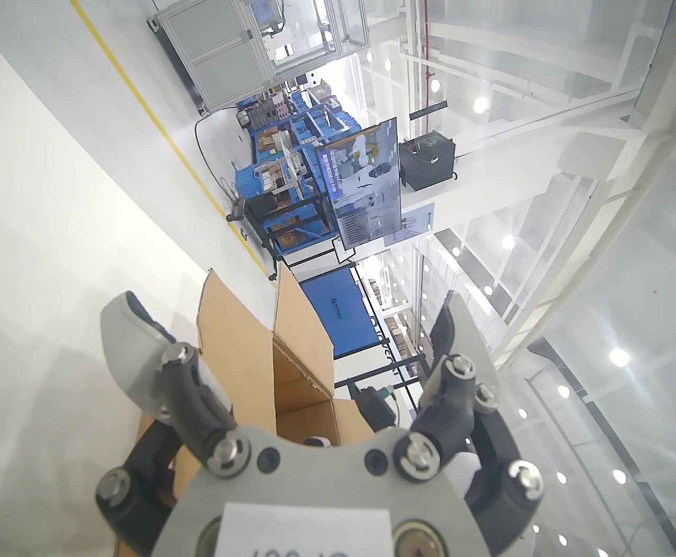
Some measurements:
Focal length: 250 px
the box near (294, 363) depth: 37.4 centimeters
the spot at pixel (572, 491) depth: 408.7 centimeters
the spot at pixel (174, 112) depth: 211.9 centimeters
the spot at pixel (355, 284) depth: 407.8 centimeters
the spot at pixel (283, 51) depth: 316.1 centimeters
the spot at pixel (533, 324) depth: 476.9 centimeters
